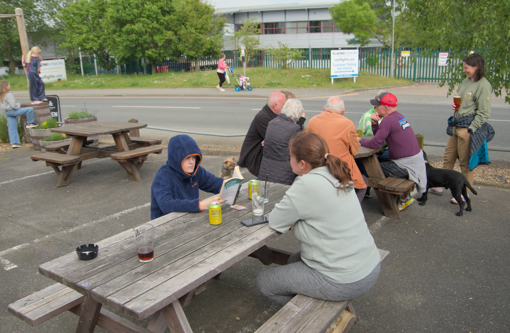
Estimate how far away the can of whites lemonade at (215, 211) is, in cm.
312.7
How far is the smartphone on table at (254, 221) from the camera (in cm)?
316.0
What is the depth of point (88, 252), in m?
2.62
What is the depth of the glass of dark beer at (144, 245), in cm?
266.4
